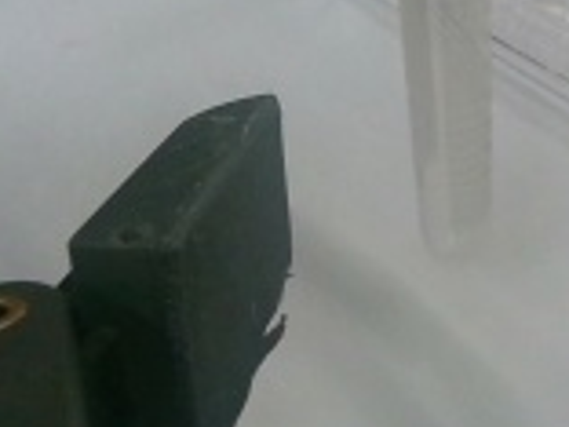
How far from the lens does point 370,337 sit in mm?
204

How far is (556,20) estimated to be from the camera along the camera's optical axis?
234mm

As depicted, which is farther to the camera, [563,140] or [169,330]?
[563,140]

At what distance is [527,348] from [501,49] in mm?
117

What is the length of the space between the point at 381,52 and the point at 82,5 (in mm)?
116

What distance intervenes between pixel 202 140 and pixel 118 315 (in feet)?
0.078

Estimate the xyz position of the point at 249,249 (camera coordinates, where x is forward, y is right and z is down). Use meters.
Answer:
(0.090, -0.003, 0.004)

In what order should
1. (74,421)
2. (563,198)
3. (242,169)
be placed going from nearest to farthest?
(74,421) → (242,169) → (563,198)

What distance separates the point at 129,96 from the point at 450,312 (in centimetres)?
13.4

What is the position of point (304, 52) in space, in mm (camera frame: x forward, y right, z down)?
(279, 7, -56)

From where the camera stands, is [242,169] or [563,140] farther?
[563,140]

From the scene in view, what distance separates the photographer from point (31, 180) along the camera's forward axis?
10.24 inches

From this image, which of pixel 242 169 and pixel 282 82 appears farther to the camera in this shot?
pixel 282 82

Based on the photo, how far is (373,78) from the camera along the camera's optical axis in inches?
10.47

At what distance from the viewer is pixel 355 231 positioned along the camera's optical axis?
0.226m

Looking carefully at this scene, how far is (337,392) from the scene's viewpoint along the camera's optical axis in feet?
0.647

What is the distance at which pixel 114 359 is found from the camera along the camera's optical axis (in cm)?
7.7

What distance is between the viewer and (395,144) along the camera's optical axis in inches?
9.65

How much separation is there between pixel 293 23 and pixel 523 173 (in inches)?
4.22

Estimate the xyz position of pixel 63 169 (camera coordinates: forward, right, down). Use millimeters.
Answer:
(261, -64, -14)

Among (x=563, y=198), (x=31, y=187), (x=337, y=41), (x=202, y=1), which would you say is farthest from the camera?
(x=202, y=1)

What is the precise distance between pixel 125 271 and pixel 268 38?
0.730ft

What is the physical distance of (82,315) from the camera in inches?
3.08
